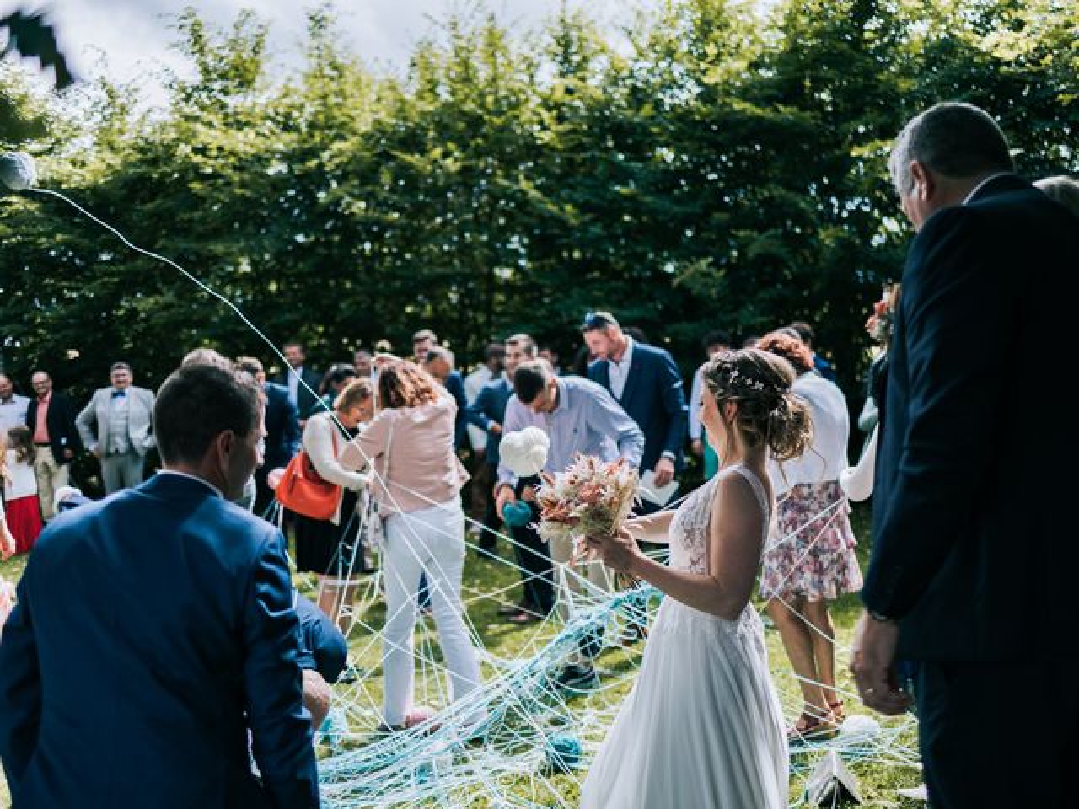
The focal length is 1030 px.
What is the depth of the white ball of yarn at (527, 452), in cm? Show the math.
Opposite edges: (525, 427), (525, 478)
Actual size ≈ 25.7 cm
Size in the image = 478 - 427 = 51 px
Distance = focal length × actual size / size in the image = 1030 × 25.7 / 51 = 519.0 cm
